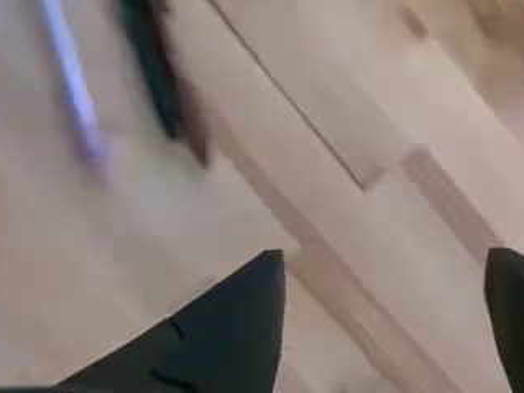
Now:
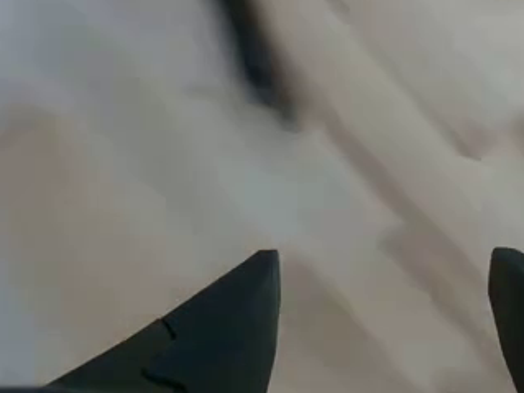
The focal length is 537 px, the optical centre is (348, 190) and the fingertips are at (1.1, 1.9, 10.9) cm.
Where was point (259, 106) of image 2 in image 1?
[174, 143]
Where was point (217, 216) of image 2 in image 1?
[137, 244]
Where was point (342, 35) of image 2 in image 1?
[252, 74]
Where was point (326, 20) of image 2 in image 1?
[235, 59]
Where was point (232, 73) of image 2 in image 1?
[150, 111]
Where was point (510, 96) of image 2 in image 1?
[404, 132]
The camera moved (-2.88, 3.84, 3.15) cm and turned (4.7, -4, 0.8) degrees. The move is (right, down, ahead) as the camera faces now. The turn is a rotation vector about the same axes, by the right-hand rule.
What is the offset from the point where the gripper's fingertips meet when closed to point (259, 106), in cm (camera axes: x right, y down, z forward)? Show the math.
Same point in image 1: (174, 143)
Lens distortion: small
With the camera's turn undone = (174, 143) rotated by (-4.7, 4, -0.8) degrees = (215, 190)
Parallax in y = 190 - 106 = 84 px
Pixels from centre = 190 - 190 = 0 px
Depth = (focal length × move down - pixels from centre × move ahead) / parallax = (537 × 3.84 - 0 × 3.15) / 84 = (2062.08 - 0) / 84 = 2062.08 / 84 = 24.5 cm
Right of the camera = (x - centre x) × depth / focal length = (259 - 348) × 24.5 / 537 = -4.1 cm
Down from the camera = (y - centre y) × depth / focal length = (106 - 190) × 24.5 / 537 = -3.8 cm
From the fingertips = (right, down, depth) - fingertips = (-4.1, -3.8, 24.5) - (1.1, 1.9, 10.9) = (-5.2, -5.7, 13.6) cm
Between the fingers? no
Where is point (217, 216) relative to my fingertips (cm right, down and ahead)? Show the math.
Same point in image 1: (137, 244)
Lens distortion: small
With the camera's turn undone = (137, 244) rotated by (-4.7, 4, -0.8) degrees = (178, 290)
Parallax in y = 290 - 216 = 74 px
Pixels from centre = 290 - 190 = 100 px
Depth = (focal length × move down - pixels from centre × move ahead) / parallax = (537 × 3.84 - 100 × 3.15) / 74 = (2062.08 - 315) / 74 = 1747.08 / 74 = 23.6 cm
Right of the camera = (x - centre x) × depth / focal length = (217 - 348) × 23.6 / 537 = -5.8 cm
Down from the camera = (y - centre y) × depth / focal length = (216 - 190) × 23.6 / 537 = 1.1 cm
From the fingertips = (right, down, depth) - fingertips = (-5.8, 1.1, 23.6) - (1.1, 1.9, 10.9) = (-6.9, -0.8, 12.7) cm
Between the fingers? no
